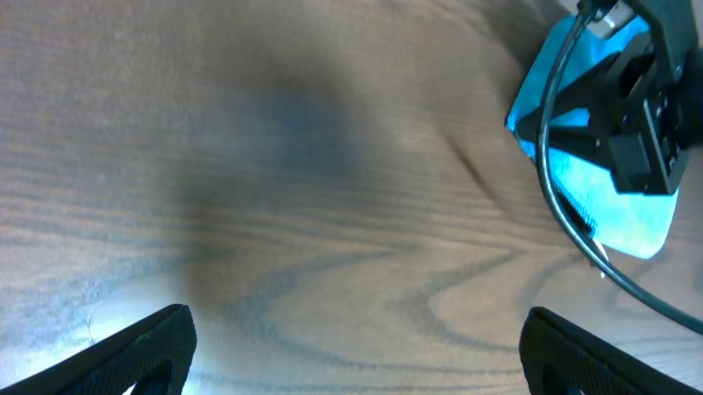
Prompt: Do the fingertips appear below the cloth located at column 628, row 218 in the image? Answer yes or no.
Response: yes

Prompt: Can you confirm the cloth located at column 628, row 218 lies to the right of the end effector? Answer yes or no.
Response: yes

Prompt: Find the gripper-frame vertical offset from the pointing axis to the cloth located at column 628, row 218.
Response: down 7.8 centimeters

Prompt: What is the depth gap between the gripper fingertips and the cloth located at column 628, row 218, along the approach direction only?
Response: 19.5 centimeters

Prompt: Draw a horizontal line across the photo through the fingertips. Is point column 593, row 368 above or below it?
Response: below

